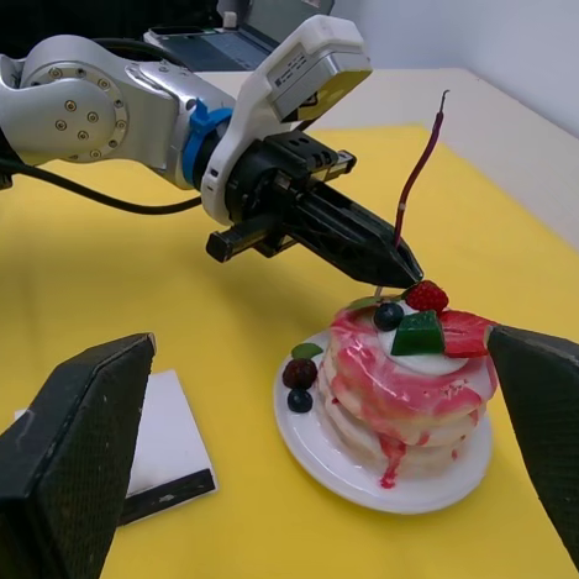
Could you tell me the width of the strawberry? approximately 16 mm
